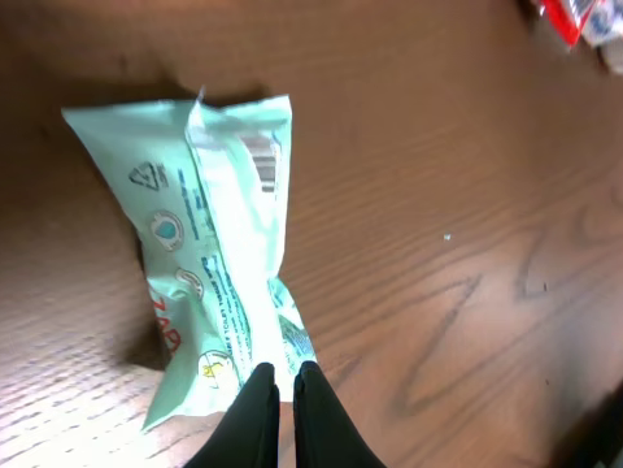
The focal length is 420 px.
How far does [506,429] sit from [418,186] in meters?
0.206

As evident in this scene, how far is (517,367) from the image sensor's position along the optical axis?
13.00 inches

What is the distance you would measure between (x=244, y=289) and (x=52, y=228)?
0.236 feet

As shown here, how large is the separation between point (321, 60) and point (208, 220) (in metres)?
0.116

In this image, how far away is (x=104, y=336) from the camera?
153 millimetres

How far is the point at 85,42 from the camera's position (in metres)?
0.145

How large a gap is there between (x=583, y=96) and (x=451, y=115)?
0.611 feet

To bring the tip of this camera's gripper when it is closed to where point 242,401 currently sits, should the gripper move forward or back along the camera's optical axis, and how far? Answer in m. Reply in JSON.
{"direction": "back", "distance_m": 0.022}

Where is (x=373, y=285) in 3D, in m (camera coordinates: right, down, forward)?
(0.033, 0.028, 0.236)

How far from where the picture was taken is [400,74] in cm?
24.2

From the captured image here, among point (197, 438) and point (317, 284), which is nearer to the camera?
point (197, 438)

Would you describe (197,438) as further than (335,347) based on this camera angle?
No

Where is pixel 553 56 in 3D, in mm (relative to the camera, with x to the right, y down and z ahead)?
(190, -140, 344)

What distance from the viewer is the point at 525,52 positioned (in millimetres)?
318

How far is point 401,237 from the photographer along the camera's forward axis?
24.8 centimetres

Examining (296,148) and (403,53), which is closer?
(296,148)

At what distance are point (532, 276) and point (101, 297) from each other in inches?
12.24

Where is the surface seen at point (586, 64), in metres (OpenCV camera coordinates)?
(0.235, -0.146, 0.376)

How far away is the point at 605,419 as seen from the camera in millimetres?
427

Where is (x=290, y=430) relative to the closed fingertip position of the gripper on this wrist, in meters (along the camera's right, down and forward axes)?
(-0.003, 0.062, 0.110)

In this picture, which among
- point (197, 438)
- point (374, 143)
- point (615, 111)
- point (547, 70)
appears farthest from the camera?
point (615, 111)

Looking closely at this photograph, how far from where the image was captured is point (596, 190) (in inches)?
15.66

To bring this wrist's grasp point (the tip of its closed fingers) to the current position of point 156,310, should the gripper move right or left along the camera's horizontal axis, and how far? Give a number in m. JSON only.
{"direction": "left", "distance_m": 0.052}

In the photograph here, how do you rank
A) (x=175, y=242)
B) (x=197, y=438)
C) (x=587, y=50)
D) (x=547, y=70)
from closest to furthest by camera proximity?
(x=175, y=242), (x=197, y=438), (x=547, y=70), (x=587, y=50)

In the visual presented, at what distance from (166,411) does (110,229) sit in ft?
0.224

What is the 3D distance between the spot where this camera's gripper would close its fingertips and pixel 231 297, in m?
0.047

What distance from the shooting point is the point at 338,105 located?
0.709 ft
